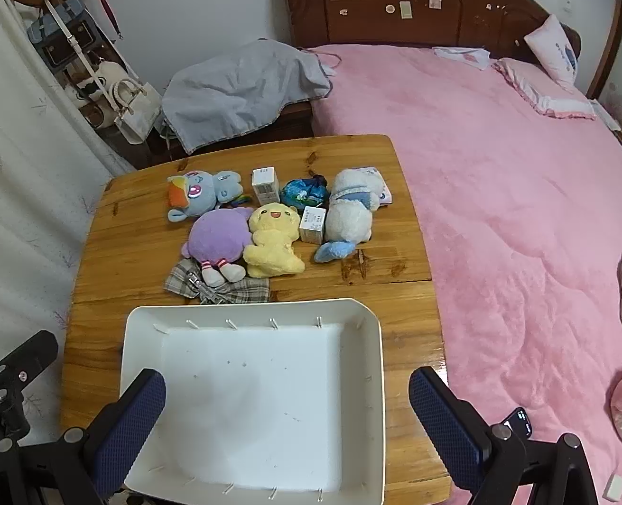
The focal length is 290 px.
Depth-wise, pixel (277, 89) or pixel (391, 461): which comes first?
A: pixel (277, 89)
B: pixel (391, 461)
B
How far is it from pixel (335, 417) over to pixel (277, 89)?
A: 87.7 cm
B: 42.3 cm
A
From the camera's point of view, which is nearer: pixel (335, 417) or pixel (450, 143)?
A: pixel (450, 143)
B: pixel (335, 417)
B
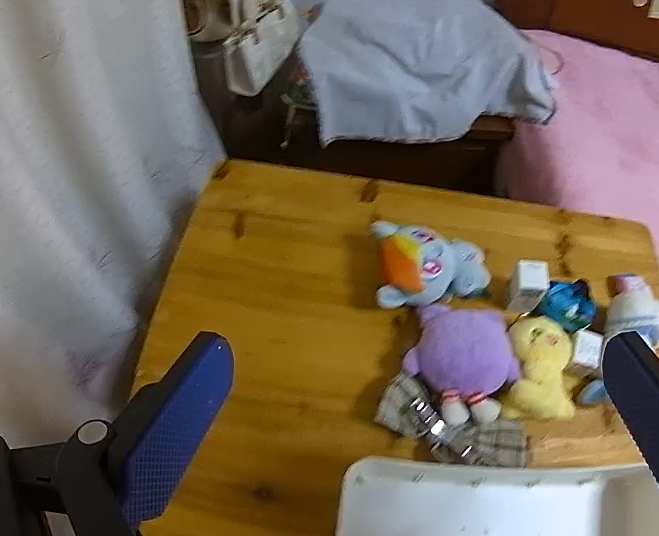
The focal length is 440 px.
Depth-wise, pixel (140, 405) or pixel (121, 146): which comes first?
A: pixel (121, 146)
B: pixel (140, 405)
B
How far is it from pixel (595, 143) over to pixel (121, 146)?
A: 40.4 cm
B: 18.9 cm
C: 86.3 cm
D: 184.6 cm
C
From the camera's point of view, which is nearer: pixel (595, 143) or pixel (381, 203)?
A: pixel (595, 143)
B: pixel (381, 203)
B
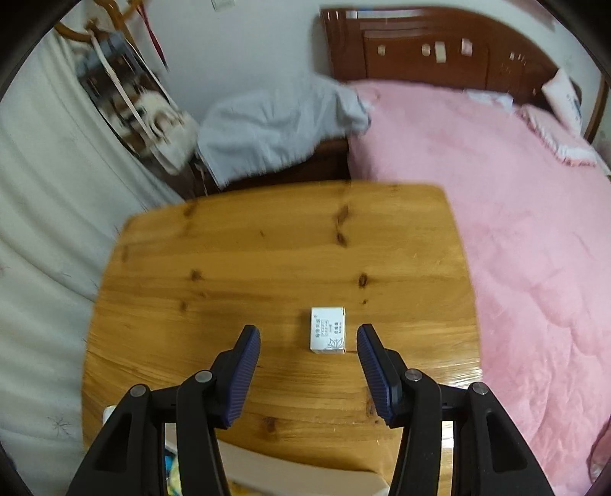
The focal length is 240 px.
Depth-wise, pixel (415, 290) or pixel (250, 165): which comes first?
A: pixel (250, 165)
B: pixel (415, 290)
B
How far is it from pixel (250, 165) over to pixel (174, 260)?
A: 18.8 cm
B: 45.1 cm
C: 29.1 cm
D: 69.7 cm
B
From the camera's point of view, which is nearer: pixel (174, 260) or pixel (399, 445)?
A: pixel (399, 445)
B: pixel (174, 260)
A
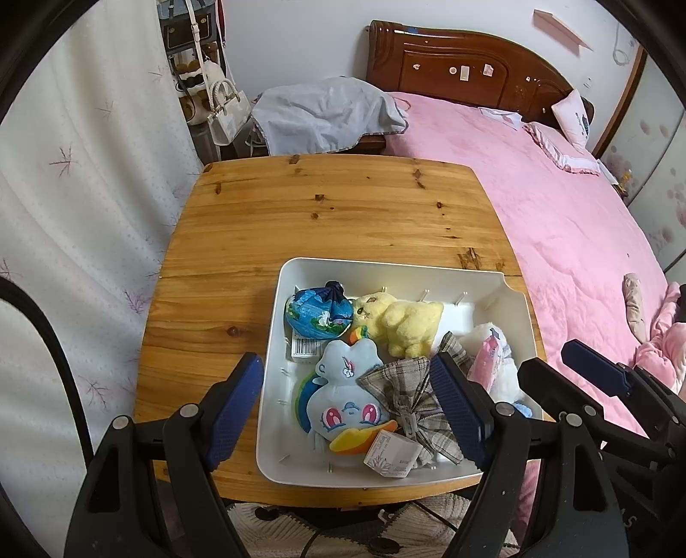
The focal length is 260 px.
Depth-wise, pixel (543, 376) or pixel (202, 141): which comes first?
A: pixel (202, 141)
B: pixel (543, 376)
B
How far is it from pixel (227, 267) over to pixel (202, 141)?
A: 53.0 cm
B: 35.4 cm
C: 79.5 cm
C
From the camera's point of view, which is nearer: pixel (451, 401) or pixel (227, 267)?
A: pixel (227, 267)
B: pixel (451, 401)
B
